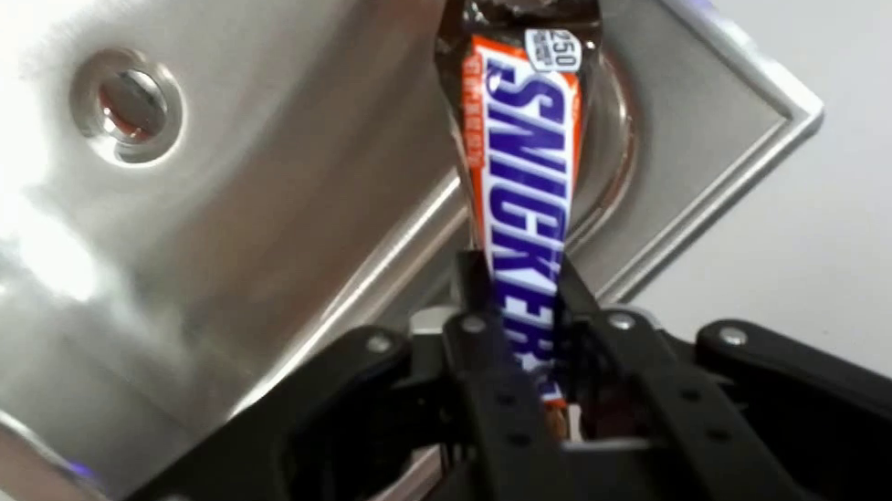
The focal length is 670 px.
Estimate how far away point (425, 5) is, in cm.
34.1
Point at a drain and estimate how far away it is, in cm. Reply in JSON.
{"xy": [125, 94], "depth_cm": 37.8}
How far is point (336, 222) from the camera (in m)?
0.38
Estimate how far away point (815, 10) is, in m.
0.23
